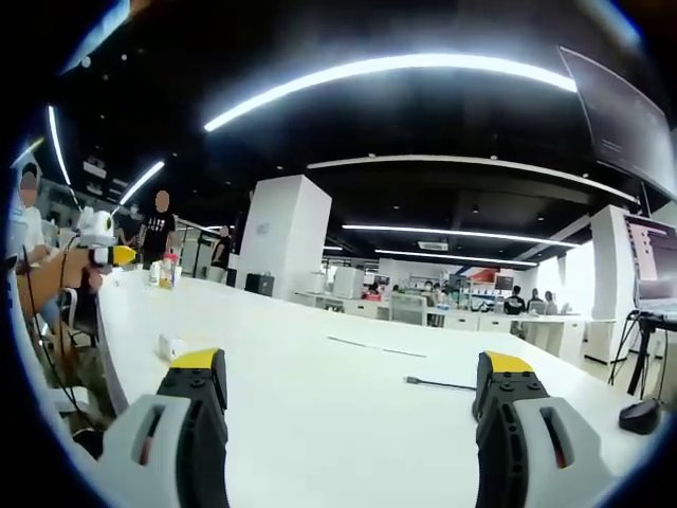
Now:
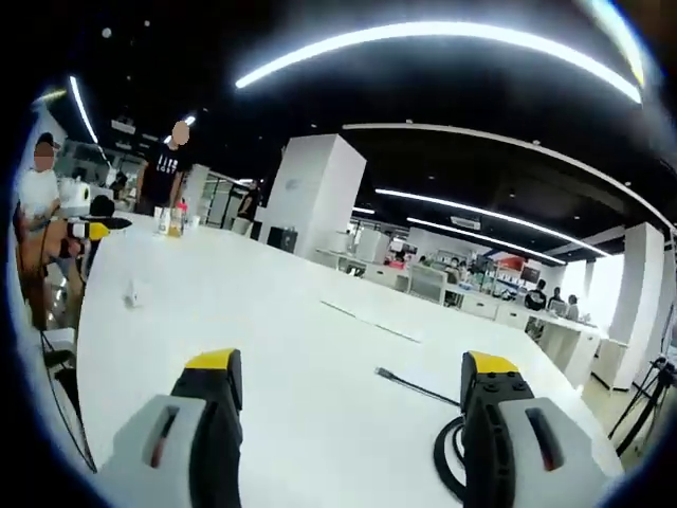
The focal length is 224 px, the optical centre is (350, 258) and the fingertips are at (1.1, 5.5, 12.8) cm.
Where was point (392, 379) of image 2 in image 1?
[419, 383]
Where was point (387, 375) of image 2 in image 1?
[414, 381]
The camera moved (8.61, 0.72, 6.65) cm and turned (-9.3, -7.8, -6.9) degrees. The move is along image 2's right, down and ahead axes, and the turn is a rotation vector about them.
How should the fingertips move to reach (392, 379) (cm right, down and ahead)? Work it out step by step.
In image 1: (419, 383)
Lens distortion: too large to triangulate
Depth ≈ 29.8 cm
Right of the camera ≈ 6.3 cm
Down from the camera ≈ 18.1 cm
Offset = (right, down, depth) - fingertips = (6.3, 18.1, 29.8) - (1.1, 5.5, 12.8) = (5.2, 12.6, 17.0) cm
Would closing now pinch that exact spot? no
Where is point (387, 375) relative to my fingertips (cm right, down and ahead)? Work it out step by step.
In image 1: (414, 381)
Lens distortion: too large to triangulate
Depth ≈ 30.5 cm
Right of the camera ≈ 5.6 cm
Down from the camera ≈ 17.7 cm
Offset = (right, down, depth) - fingertips = (5.6, 17.7, 30.5) - (1.1, 5.5, 12.8) = (4.5, 12.2, 17.7) cm
Would closing now pinch that exact spot? no
